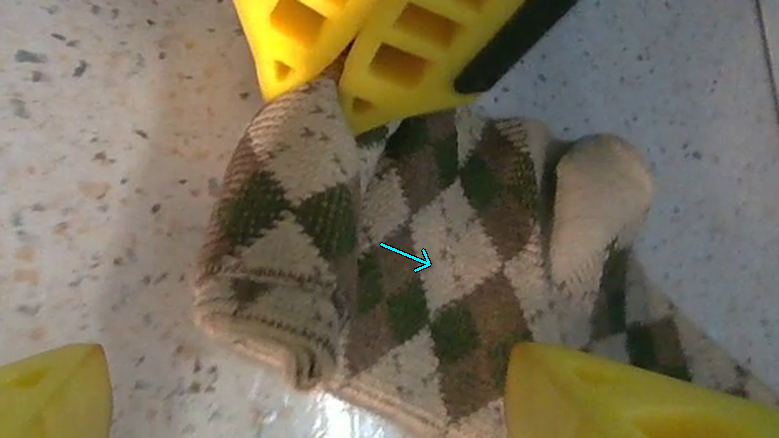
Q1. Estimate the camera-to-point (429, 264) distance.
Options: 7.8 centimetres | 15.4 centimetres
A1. 15.4 centimetres

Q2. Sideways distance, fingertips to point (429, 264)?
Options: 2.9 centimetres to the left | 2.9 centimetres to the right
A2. 2.9 centimetres to the right

